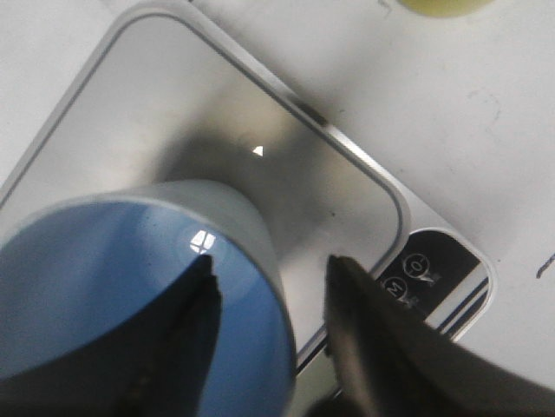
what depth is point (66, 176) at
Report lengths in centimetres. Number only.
17.6
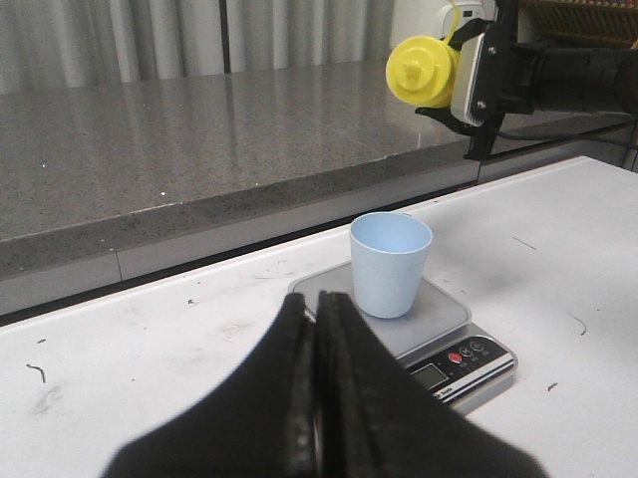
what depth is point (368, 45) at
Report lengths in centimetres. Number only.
138.0
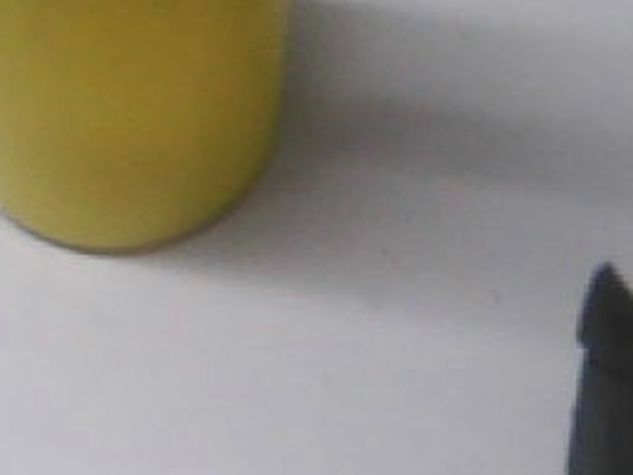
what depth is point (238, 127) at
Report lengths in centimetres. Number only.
20.6
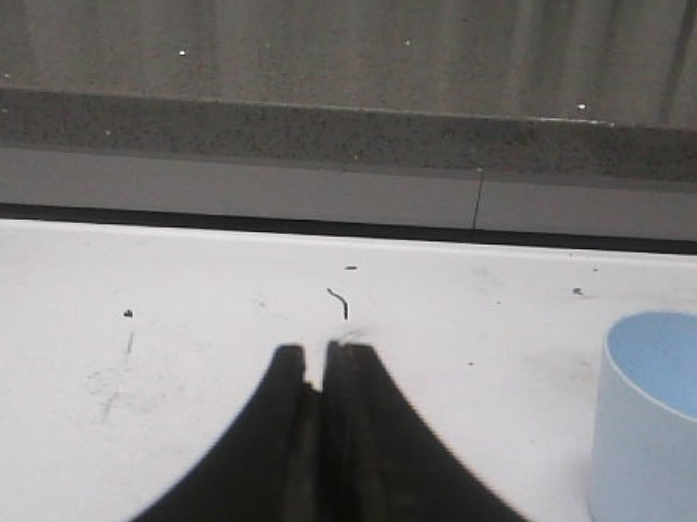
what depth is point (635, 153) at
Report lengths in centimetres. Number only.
52.0
